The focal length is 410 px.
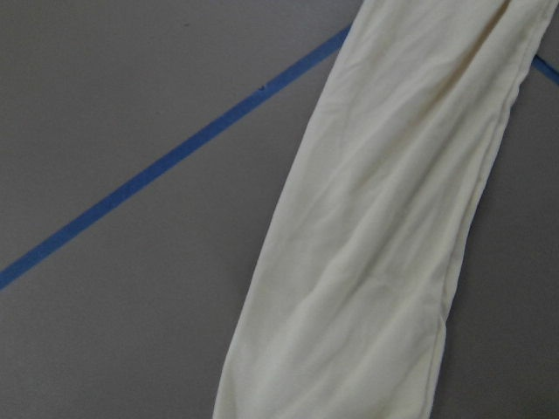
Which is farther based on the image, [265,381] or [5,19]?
[5,19]

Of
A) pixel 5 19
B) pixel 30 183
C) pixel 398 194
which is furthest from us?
pixel 5 19

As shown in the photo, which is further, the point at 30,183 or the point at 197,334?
the point at 30,183

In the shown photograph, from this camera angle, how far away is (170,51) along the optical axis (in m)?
0.27

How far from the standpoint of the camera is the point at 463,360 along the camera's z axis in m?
0.19

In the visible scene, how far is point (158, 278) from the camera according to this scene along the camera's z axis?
0.22m

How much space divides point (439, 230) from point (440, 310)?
4.1cm

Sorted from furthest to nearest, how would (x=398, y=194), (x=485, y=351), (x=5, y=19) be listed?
(x=5, y=19), (x=398, y=194), (x=485, y=351)

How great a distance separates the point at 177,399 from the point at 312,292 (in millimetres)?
86

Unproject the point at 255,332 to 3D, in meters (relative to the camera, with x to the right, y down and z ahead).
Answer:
(-0.012, 0.061, 0.206)

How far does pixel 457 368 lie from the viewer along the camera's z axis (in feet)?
0.63

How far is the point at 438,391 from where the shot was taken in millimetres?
190

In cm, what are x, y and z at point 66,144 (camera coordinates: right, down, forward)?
(-13.6, -4.3, 25.9)

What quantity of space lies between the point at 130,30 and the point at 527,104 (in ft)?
0.85

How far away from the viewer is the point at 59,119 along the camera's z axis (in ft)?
0.87

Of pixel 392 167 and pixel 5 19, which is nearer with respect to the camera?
pixel 392 167

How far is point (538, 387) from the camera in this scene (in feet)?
0.61

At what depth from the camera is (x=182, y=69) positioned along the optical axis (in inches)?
10.56

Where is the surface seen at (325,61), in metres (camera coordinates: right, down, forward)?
(0.029, -0.096, 0.258)

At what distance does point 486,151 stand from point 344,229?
0.09 meters

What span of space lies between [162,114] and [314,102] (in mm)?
96

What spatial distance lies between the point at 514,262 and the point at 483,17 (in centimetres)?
15.3

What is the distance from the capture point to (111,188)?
246mm
